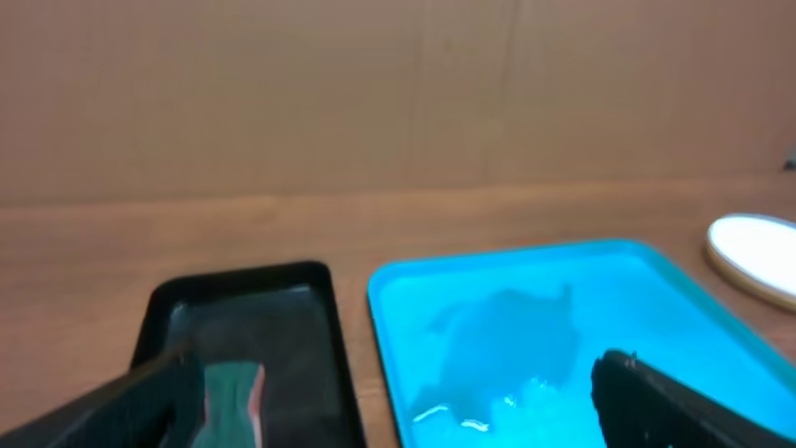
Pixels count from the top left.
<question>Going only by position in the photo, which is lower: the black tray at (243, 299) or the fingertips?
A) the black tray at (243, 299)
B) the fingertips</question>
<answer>B</answer>
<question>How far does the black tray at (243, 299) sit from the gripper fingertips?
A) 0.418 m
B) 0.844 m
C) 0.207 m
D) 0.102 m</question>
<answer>A</answer>
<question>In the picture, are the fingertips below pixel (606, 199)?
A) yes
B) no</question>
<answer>A</answer>
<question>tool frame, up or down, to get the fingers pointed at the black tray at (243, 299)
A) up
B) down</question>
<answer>B</answer>
